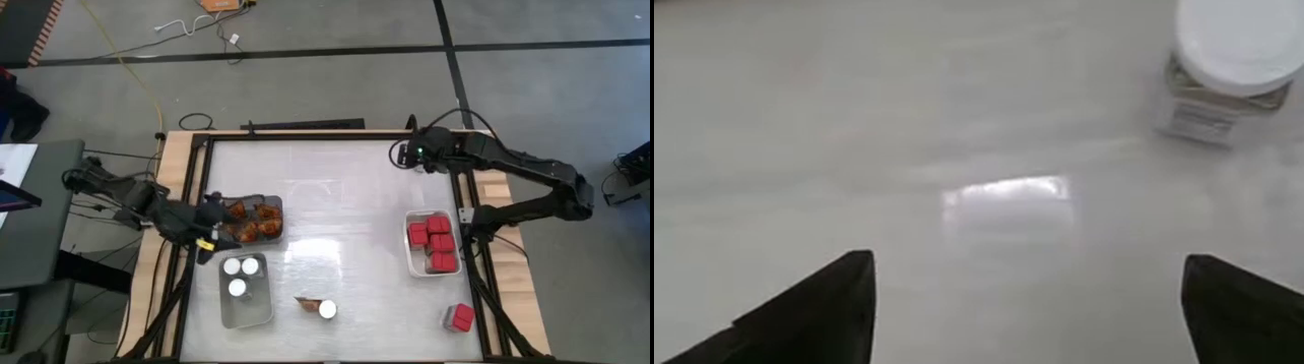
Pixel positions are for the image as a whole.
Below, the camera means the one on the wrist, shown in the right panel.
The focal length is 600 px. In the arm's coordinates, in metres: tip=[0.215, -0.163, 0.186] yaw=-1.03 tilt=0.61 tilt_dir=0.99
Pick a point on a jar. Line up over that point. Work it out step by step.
Jar: pixel (1244, 33)
Spot straight below the gripper: (1111, 279)
Error right in the image ≈ 0.051 m
Error up in the image ≈ 0.075 m
Image right, in the arm's axes = (cos(yaw), sin(yaw)) = (cos(-1.03), sin(-1.03)) = (0.515, -0.857)
Image up, in the arm's axes = (-sin(yaw), cos(yaw)) = (0.857, 0.515)
Move = error right × image right + error up × image up = 0.051 × (0.515, -0.857) + 0.075 × (0.857, 0.515) = (0.091, -0.005) m
New position = tip + move = (0.215, -0.163) + (0.091, -0.005) = (0.306, -0.168) m
Distance to move = √(0.091² + (-0.005)²) = 0.091 m
Lined up before moving (within 0.02 m)? 0.091 ≥ 0.02, so no
